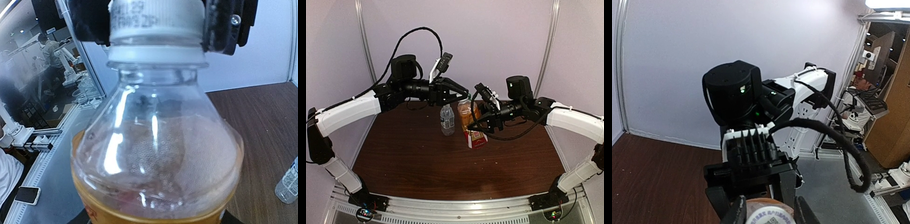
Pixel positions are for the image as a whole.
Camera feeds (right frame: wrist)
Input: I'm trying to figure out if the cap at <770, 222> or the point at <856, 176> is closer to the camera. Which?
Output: the cap at <770, 222>
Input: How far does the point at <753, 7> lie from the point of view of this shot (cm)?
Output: roughly 52.7 centimeters
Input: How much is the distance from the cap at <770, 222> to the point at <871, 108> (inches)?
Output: roughly 28.5 inches
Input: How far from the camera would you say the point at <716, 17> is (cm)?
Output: roughly 52.9 centimeters
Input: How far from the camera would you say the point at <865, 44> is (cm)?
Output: roughly 59.6 centimeters
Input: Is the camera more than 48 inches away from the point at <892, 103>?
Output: yes
